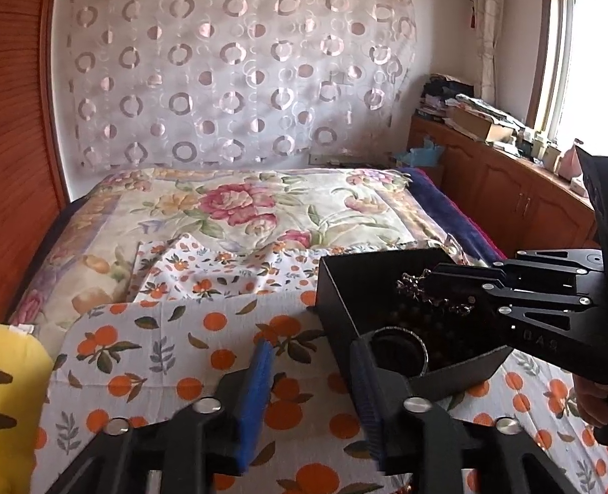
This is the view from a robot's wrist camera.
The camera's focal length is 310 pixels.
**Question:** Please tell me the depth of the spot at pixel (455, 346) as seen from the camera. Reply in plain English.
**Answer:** Relative to the camera, the spot at pixel (455, 346) sits at a depth of 238 mm.

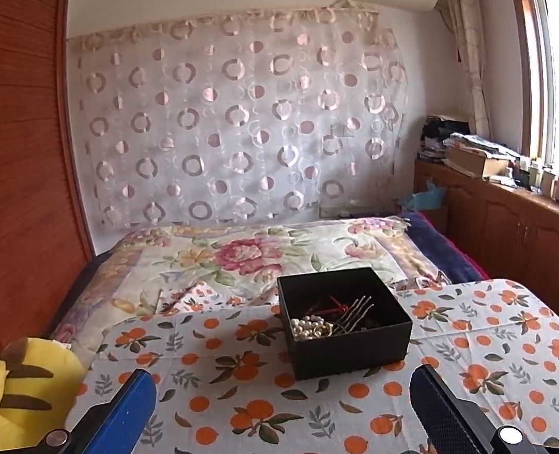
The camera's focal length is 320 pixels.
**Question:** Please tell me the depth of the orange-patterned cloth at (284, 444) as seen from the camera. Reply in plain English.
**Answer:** Relative to the camera, the orange-patterned cloth at (284, 444) sits at a depth of 228 mm.

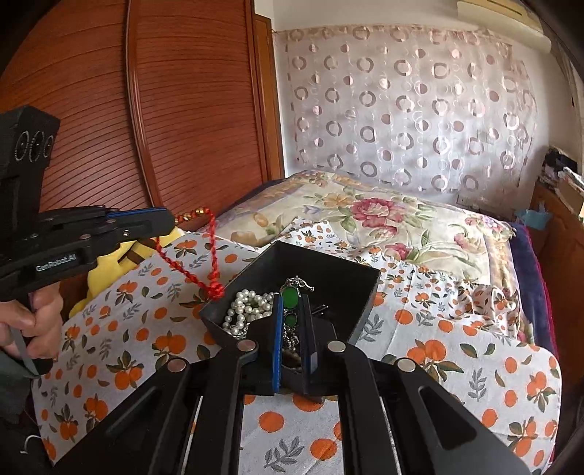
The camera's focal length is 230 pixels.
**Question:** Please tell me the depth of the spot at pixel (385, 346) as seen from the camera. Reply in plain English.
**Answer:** Relative to the camera, the spot at pixel (385, 346) sits at a depth of 195 mm.

